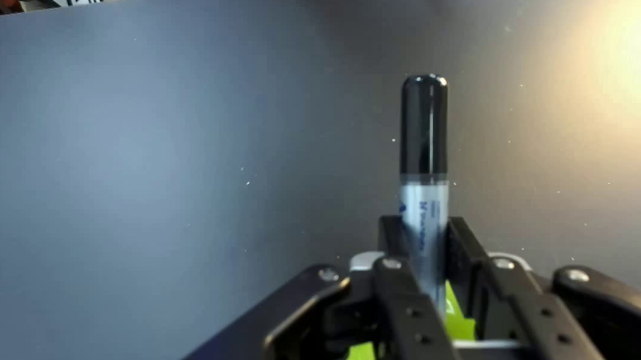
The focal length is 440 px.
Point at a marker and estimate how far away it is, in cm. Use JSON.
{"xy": [425, 88], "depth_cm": 15.8}
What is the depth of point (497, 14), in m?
0.454
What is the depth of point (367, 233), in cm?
31.3
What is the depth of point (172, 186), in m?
0.309
